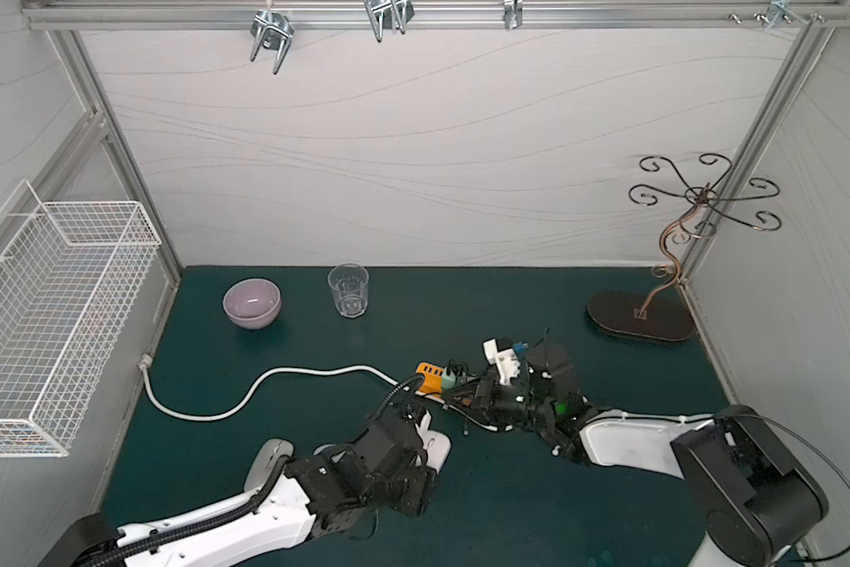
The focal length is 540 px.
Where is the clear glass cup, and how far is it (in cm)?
(349, 282), 116.0 cm
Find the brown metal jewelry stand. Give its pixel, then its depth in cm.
(666, 311), 111.8 cm
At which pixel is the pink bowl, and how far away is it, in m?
(253, 304), 1.130 m
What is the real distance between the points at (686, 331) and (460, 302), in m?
0.469
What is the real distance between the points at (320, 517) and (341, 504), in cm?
2.7
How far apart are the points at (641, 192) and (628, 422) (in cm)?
44.7
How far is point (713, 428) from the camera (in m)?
0.545
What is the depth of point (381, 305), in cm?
117.1
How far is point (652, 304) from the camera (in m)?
1.105
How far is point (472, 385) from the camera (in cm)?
85.1
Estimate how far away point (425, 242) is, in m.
1.218
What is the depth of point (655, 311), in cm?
111.8
